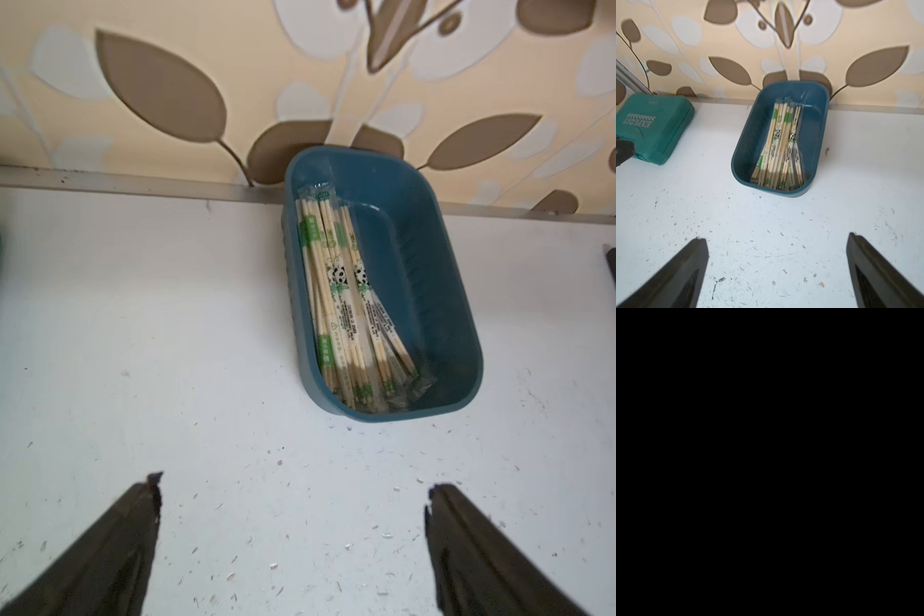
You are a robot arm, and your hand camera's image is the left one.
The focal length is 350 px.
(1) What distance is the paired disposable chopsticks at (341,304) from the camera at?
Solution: 34.5 cm
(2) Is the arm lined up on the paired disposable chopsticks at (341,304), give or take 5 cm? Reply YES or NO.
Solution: NO
